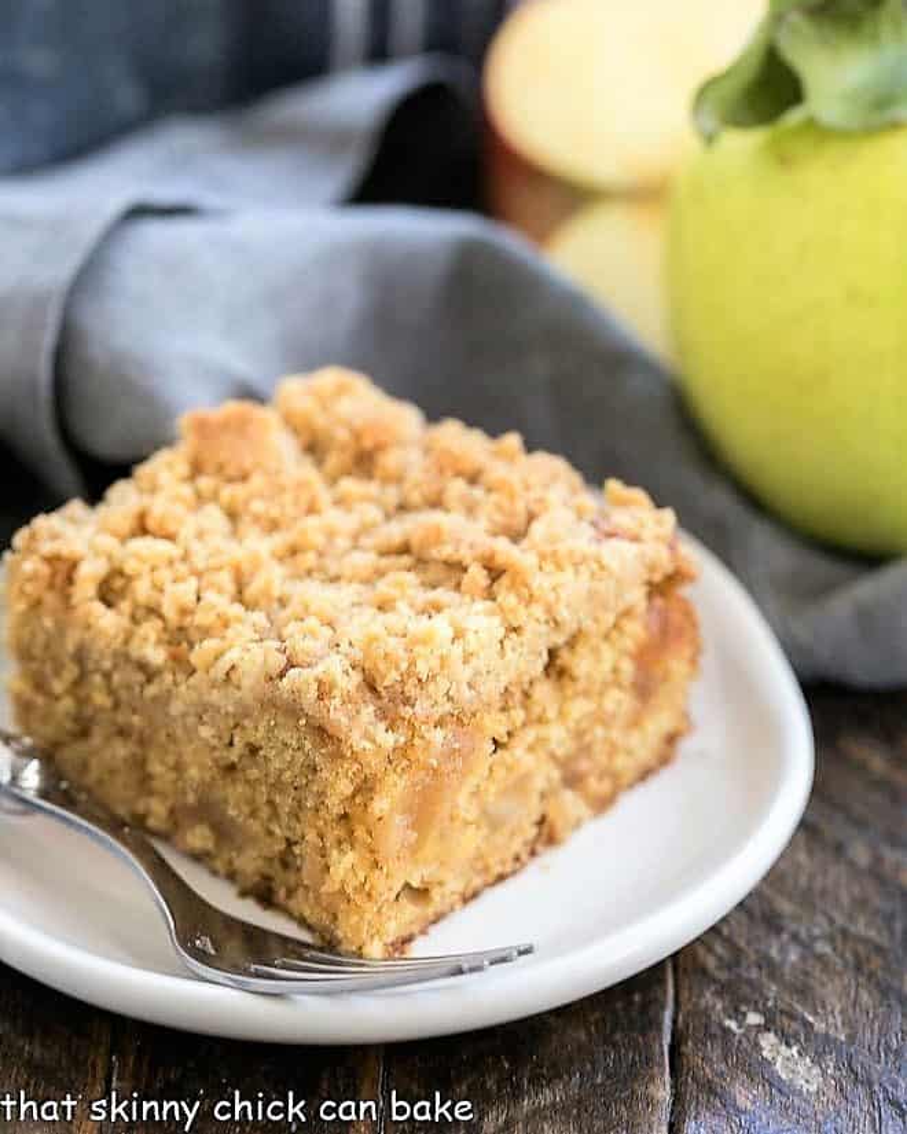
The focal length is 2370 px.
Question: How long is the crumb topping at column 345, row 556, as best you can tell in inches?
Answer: 3.4 inches

